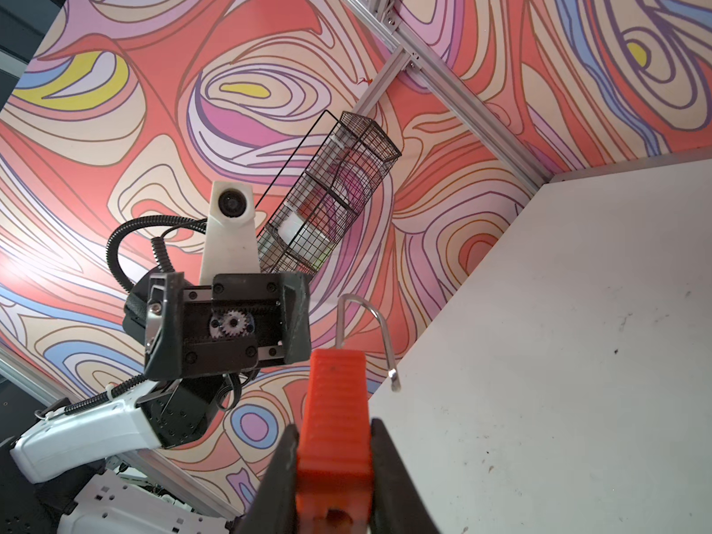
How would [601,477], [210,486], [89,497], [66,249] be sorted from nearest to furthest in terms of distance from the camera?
[601,477], [89,497], [66,249], [210,486]

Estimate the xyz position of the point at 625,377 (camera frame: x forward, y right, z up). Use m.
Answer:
(0.301, 0.247, -0.095)

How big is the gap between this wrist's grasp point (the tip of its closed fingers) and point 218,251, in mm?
187

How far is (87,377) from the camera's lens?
2.117 feet

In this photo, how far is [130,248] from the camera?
0.61 m

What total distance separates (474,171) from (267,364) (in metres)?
0.62

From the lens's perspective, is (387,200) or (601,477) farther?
(387,200)

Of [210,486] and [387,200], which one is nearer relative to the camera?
[387,200]

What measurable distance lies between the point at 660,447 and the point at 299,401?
0.61 metres

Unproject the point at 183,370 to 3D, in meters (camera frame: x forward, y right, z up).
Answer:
(0.189, -0.115, -0.064)

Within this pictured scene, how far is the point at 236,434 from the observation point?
698mm

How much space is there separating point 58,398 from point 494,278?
95.3 cm

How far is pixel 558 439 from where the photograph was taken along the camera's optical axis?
0.31 meters

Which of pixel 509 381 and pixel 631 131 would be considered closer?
pixel 509 381

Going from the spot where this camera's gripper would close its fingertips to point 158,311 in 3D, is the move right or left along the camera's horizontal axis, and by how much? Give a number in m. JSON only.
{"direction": "left", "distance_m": 0.120}

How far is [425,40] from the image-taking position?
60.2 cm

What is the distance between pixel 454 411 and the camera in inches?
17.16

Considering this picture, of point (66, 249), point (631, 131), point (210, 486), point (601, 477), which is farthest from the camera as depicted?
point (210, 486)

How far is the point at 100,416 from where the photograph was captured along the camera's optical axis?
0.923 ft

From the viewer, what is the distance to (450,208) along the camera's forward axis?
0.68m

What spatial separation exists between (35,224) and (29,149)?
0.14 metres

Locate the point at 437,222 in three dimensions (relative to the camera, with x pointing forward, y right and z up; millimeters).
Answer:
(685, 178, 92)

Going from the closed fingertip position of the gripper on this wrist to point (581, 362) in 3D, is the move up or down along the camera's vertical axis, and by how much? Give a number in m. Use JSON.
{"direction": "down", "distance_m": 0.045}

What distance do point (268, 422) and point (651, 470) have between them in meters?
0.66

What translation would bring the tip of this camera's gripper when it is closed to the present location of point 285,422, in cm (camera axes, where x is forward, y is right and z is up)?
(61.2, -16.2, -29.8)

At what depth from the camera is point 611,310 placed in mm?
353

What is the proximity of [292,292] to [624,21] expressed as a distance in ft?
1.56
